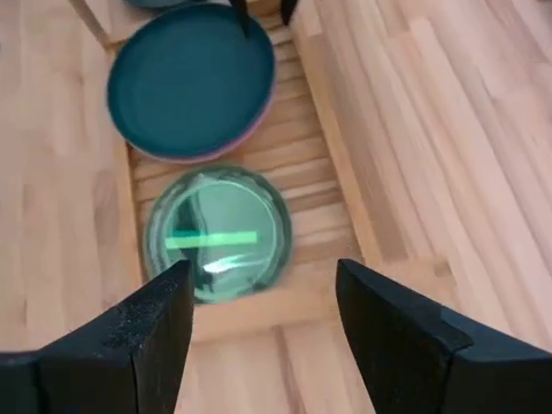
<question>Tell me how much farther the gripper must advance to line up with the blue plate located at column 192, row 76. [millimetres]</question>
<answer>Still 368 mm.</answer>
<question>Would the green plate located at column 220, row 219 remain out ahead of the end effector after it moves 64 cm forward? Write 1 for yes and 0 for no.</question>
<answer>0</answer>
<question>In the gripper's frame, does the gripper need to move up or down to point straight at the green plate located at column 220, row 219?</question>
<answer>You'd move down.</answer>
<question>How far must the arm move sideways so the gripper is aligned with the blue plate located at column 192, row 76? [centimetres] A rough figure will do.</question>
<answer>Best guess: 6 cm left.</answer>
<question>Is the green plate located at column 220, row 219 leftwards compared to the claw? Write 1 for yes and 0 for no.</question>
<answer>1</answer>
